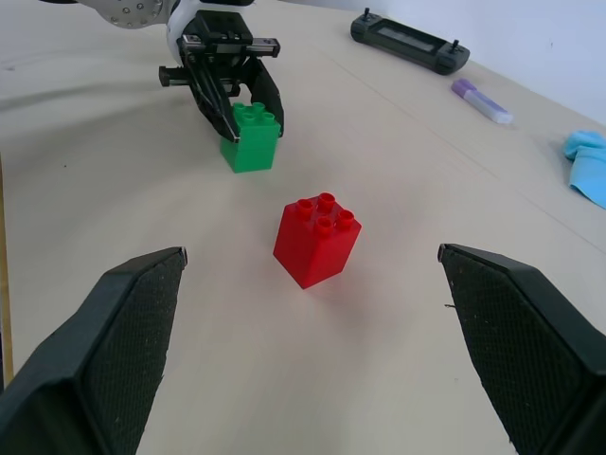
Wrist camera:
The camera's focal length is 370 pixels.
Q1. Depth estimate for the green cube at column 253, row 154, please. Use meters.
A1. Its depth is about 0.273 m.

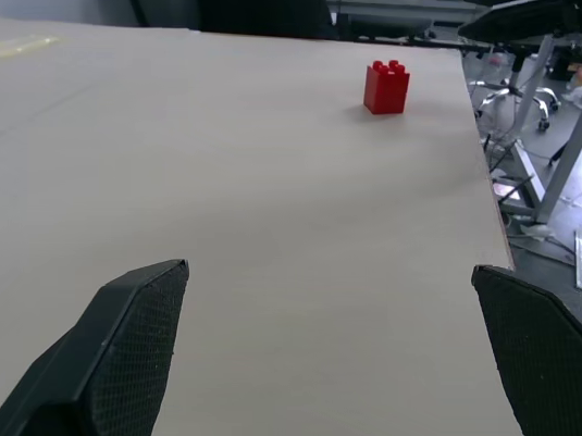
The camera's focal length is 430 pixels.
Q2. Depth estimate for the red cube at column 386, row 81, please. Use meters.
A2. Its depth is about 0.417 m.

